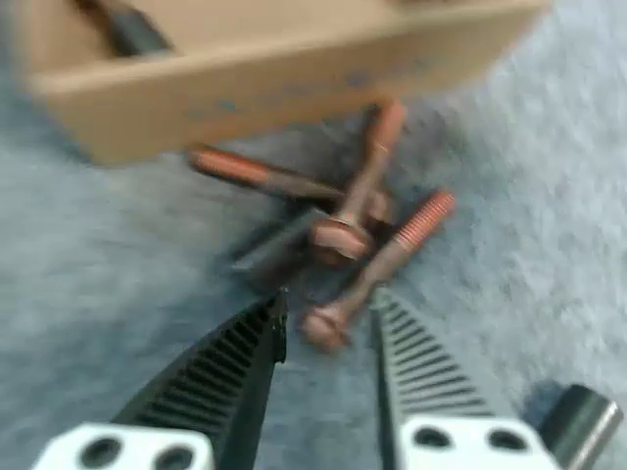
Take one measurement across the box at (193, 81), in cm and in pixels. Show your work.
Actual span ~ 15.2 cm
Edges: (27, 81), (464, 81)
Apparent span = 464 - 27 = 437 px
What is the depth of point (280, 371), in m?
0.152
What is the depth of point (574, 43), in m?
0.199
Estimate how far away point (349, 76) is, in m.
0.148
